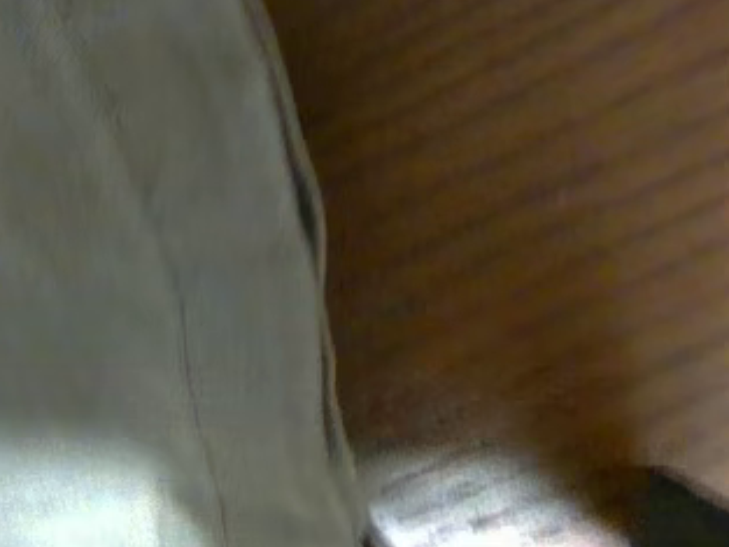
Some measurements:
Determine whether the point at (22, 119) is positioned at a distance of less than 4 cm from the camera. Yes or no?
no
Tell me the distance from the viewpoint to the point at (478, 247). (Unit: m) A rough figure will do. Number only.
0.09
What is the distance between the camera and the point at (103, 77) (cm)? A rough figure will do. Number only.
8
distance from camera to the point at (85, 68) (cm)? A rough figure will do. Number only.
8
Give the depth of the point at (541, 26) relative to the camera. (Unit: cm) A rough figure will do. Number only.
8
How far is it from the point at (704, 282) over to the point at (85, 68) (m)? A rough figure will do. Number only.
0.08
